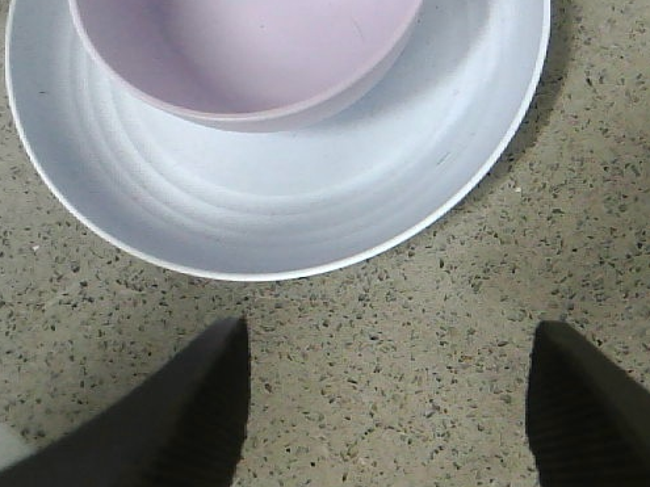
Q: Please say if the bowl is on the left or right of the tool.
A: Pretty sure it's left.
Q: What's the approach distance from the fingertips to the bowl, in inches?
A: The bowl is 7.7 inches ahead.
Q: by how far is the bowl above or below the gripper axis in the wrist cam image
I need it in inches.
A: Should be 1.7 inches up.
